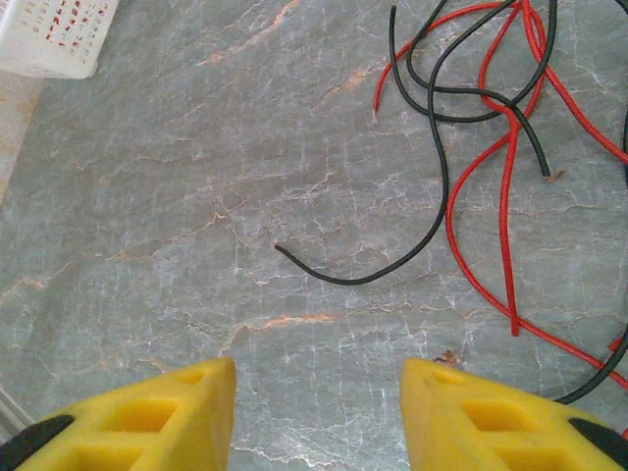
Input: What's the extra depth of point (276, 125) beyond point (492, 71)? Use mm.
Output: about 79 mm
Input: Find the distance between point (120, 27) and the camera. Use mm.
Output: about 480 mm
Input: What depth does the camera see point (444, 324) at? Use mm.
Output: about 206 mm
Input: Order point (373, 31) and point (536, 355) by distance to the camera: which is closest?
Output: point (536, 355)
